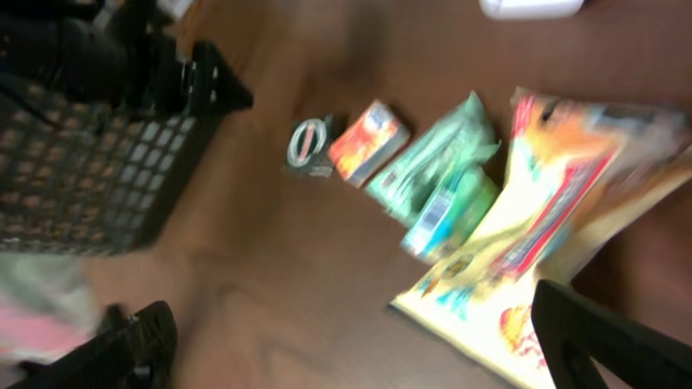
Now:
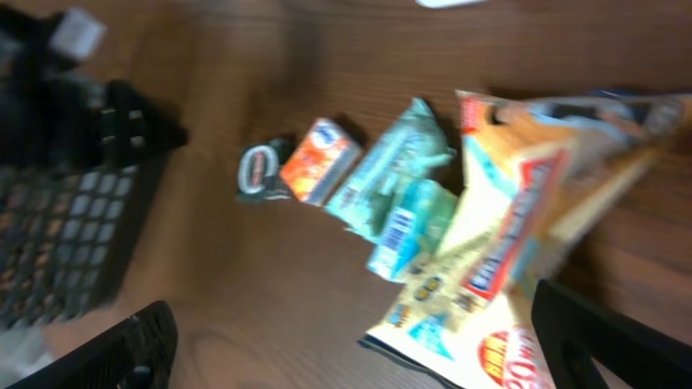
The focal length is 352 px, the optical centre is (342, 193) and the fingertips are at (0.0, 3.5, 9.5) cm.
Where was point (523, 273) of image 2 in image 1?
[549, 262]
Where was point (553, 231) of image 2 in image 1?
[585, 230]
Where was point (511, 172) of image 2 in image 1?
[553, 168]
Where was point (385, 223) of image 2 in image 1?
[422, 208]
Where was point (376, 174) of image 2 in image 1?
[421, 160]
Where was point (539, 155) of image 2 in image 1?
[582, 154]
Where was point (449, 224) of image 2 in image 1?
[484, 214]
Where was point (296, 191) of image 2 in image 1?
[340, 170]
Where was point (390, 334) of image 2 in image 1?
[416, 301]
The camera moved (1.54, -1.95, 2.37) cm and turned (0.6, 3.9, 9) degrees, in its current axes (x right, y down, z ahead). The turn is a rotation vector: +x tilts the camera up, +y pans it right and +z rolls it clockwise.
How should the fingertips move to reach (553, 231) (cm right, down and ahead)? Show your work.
Same point in image 1: (585, 230)
Lens distortion: small
With the camera's turn undone = (585, 230) rotated by (-0.6, -3.9, -9) degrees = (554, 197)
Disparity in y = 197 − 231 = -34 px
Pixels from centre = 197 − 193 = 4 px
Depth = (focal length × move down − pixels from centre × move ahead) / disparity = (352 × (-1.95) − 4 × 2.37) / (-34) = (-686.4 − 9.48) / (-34) = -695.88 / (-34) = 20.5 cm
Right of the camera = (x − centre x) × depth / focal length = (553 − 342) × 20.5 / 352 = 12.3 cm
Down from the camera = (y − centre y) × depth / focal length = (231 − 193) × 20.5 / 352 = 2.2 cm
From the fingertips = (right, down, depth) − fingertips = (12.3, 2.2, 20.5) − (0.0, 3.5, 9.5) = (12.3, -1.3, 11.0) cm
Would the fingertips close on that exact spot? no
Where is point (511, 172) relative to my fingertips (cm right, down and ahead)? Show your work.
Same point in image 1: (553, 168)
Lens distortion: small
With the camera's turn undone = (553, 168) rotated by (-0.6, -3.9, -9) degrees = (516, 143)
Disparity in y = 143 − 172 = -29 px
Pixels from centre = 143 − 193 = -50 px
Depth = (focal length × move down − pixels from centre × move ahead) / disparity = (352 × (-1.95) − (-50) × 2.37) / (-29) = (-686.4 − (-118.5)) / (-29) = -567.9 / (-29) = 19.6 cm
Right of the camera = (x − centre x) × depth / focal length = (511 − 342) × 19.6 / 352 = 9.4 cm
Down from the camera = (y − centre y) × depth / focal length = (172 − 193) × 19.6 / 352 = -1.2 cm
From the fingertips = (right, down, depth) − fingertips = (9.4, -1.2, 19.6) − (0.0, 3.5, 9.5) = (9.4, -4.7, 10.1) cm
Would the fingertips close on that exact spot? no
